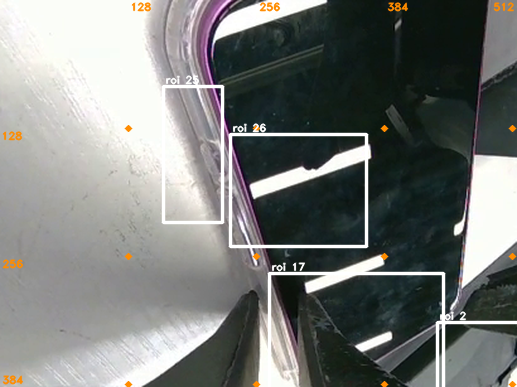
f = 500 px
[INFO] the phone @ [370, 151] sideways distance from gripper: Right: 1 inch.
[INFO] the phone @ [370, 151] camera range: 5 inches.
